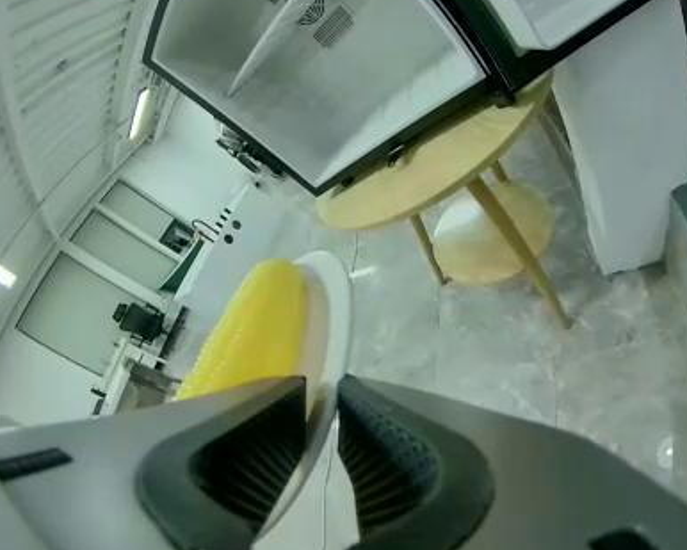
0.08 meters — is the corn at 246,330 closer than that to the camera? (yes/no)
No
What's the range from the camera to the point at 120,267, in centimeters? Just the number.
420.6
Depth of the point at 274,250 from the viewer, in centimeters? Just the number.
275.6
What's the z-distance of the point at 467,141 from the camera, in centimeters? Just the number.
34.0
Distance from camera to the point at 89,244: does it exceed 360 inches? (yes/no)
No
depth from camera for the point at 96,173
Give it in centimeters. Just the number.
359.0
